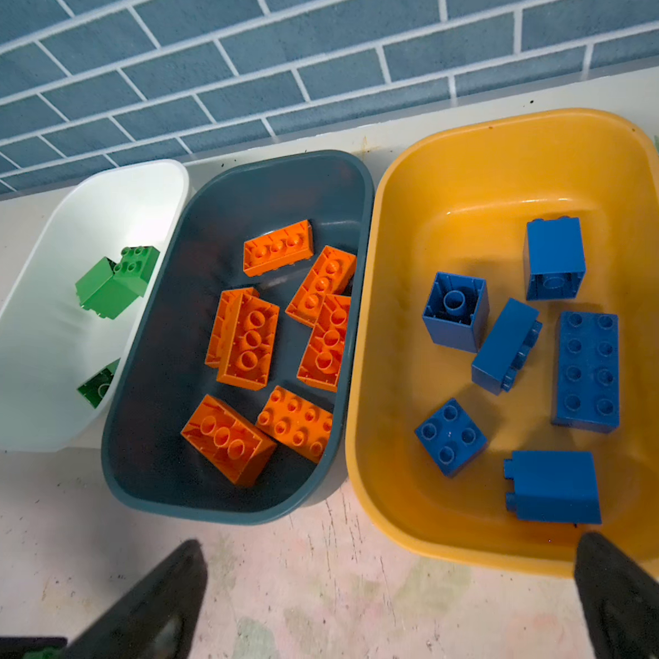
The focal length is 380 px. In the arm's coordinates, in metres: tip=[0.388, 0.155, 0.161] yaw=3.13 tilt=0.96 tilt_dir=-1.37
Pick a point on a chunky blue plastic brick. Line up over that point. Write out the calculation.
Chunky blue plastic brick: at (586, 407)
Going straight down, the gripper lands at: (436, 548)
Offset right in the image ≈ 0.081 m
Offset up in the image ≈ 0.065 m
Image right, in the arm's axes = (cos(yaw), sin(yaw)) = (cos(3.13), sin(3.13)) = (-1.000, 0.012)
Image up, in the arm's axes = (-sin(yaw), cos(yaw)) = (-0.012, -1.000)
Move = offset right * image right + offset up * image up = 0.081 * (-1.000, 0.012) + 0.065 * (-0.012, -1.000) = (-0.082, -0.064) m
New position = tip + move = (0.388, 0.155) + (-0.082, -0.064) = (0.306, 0.091) m
Length of the move = sqrt((-0.082)^2 + (-0.064)^2) = 0.104 m
Lined up already (within 0.02 m)? 0.104 >= 0.02, so no
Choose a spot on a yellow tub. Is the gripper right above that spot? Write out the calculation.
Yellow tub: at (486, 177)
Going straight down, the gripper lands at: (436, 548)
Offset right in the image ≈ 0.048 m
Offset up in the image ≈ 0.230 m
Image right, in the arm's axes = (cos(yaw), sin(yaw)) = (cos(3.13), sin(3.13)) = (-1.000, 0.012)
Image up, in the arm's axes = (-sin(yaw), cos(yaw)) = (-0.012, -1.000)
Move = offset right * image right + offset up * image up = 0.048 * (-1.000, 0.012) + 0.230 * (-0.012, -1.000) = (-0.051, -0.229) m
New position = tip + move = (0.388, 0.155) + (-0.051, -0.229) = (0.337, -0.074) m
Length of the move = sqrt((-0.051)^2 + (-0.229)^2) = 0.235 m
Lined up (within 0.02 m)? 0.235 >= 0.02, so no
